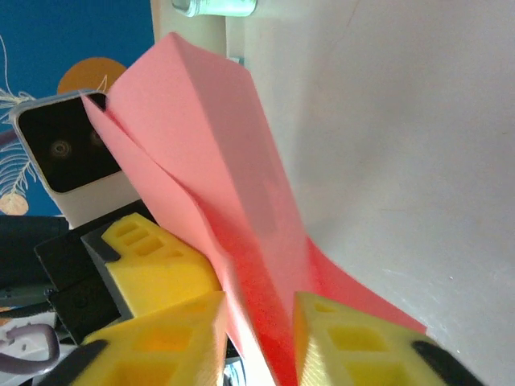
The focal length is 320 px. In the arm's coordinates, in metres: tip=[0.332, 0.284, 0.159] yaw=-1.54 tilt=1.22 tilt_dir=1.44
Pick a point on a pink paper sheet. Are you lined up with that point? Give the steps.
Pink paper sheet: at (191, 170)
Going straight down, the gripper lands: right of the picture
Error right in the picture ≈ -0.028 m
Error up in the picture ≈ 0.036 m
Picture right, in the arm's axes = (cos(yaw), sin(yaw)) = (cos(-1.54), sin(-1.54)) = (0.031, -1.000)
Picture up, in the arm's axes = (-sin(yaw), cos(yaw)) = (1.000, 0.031)
Move = error right × picture right + error up × picture up = -0.028 × (0.031, -1.000) + 0.036 × (1.000, 0.031) = (0.035, 0.029) m
New position = tip + move = (0.332, 0.284) + (0.035, 0.029) = (0.367, 0.313) m
Length of the move = √(0.035² + 0.029²) = 0.045 m
Lined up (within 0.02 m)? 0.045 ≥ 0.02, so no
